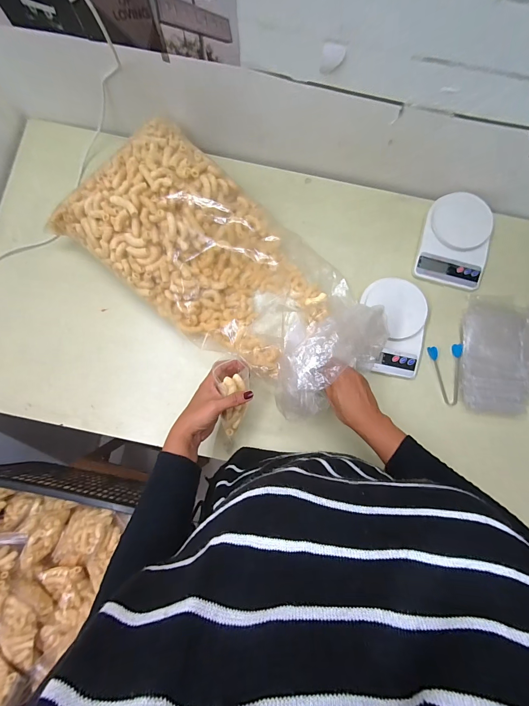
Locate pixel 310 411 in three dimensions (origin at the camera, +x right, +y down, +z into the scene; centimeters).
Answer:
(7.0, 9.0, 48.1)

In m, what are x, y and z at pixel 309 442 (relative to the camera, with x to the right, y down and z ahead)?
(0.084, 0.167, 0.589)

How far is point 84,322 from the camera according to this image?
0.620 metres

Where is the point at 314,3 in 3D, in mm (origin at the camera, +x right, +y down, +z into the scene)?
(61, -421, 381)

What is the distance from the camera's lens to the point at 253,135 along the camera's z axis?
59.7cm

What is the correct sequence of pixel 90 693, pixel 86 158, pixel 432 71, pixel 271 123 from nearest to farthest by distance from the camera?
pixel 90 693, pixel 432 71, pixel 271 123, pixel 86 158

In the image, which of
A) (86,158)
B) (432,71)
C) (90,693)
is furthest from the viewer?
(86,158)

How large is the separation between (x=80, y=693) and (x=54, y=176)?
2.621 ft

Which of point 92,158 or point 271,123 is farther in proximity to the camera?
point 92,158

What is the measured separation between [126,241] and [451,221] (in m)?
0.596

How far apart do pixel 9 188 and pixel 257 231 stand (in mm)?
512

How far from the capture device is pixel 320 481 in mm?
270

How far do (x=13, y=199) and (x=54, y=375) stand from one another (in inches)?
14.36

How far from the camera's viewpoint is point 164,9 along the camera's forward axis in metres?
0.416

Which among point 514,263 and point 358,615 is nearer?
point 358,615

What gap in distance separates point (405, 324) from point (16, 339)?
74.2 centimetres

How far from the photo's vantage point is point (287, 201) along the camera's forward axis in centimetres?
65.6

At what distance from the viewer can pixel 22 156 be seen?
2.088ft

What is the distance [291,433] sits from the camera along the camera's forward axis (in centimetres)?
59.3

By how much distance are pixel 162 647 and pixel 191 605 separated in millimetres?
22

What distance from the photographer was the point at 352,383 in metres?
0.483

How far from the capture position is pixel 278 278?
627 millimetres
